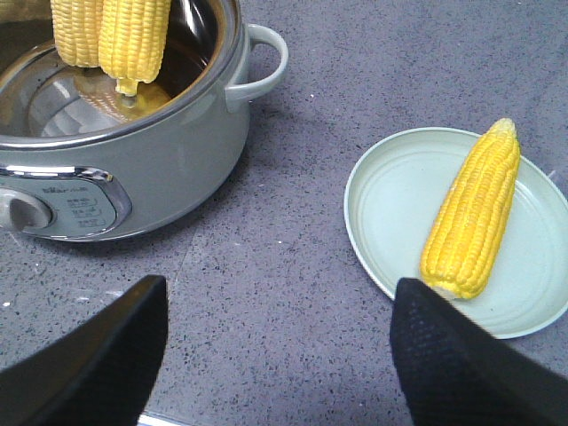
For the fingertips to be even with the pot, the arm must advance 155 mm.
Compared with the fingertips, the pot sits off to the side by 108 mm to the left.
